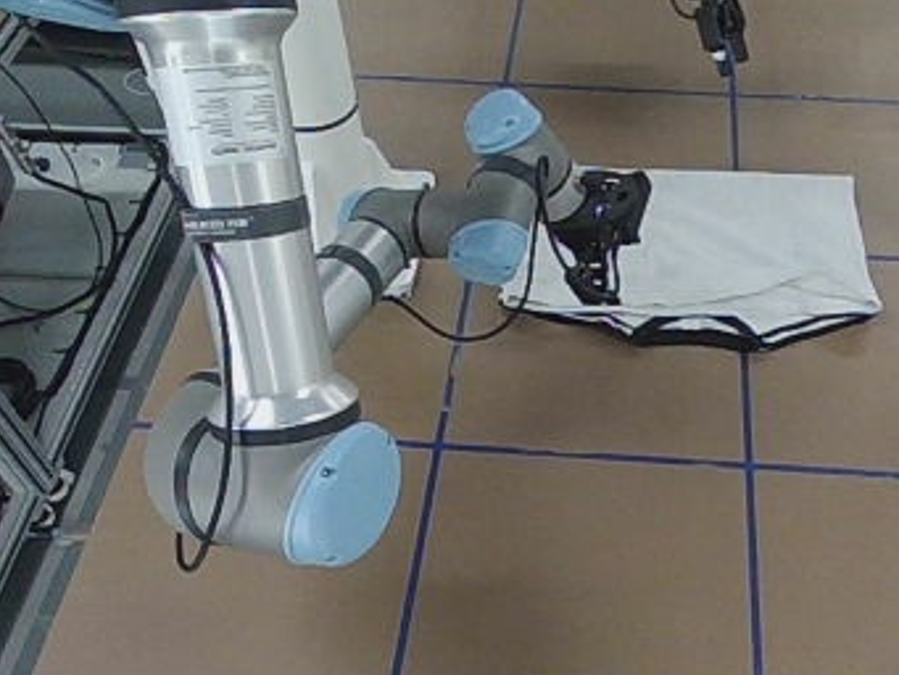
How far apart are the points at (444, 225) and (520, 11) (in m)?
1.039
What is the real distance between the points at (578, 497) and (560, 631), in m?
0.185
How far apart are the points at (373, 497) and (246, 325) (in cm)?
16.5
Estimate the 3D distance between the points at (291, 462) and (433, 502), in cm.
48.7
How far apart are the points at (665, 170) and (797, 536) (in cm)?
69.1
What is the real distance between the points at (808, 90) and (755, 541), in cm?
94.8
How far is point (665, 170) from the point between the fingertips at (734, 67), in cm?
18.1
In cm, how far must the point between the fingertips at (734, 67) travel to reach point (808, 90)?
28.9
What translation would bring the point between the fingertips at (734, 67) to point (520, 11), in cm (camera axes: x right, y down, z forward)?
-34.3, -26.2, 36.9
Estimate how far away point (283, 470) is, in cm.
72.6
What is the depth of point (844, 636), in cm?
110.4
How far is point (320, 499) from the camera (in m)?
0.720
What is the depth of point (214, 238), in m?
0.673
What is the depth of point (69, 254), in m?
2.489
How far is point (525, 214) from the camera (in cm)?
102.3
